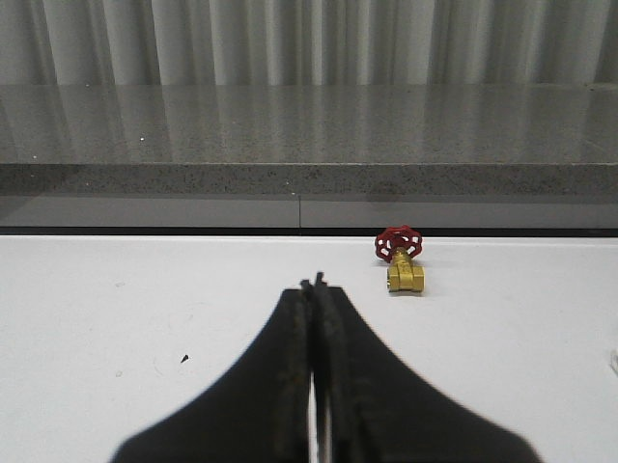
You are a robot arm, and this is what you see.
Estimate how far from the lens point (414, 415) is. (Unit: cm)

6.6 cm

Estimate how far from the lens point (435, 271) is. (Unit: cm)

51.8 cm

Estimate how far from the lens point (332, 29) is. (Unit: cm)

105.3 cm

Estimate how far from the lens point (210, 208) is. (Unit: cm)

60.5 cm

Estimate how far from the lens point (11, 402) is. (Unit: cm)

35.6 cm

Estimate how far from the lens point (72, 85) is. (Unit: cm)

116.6 cm

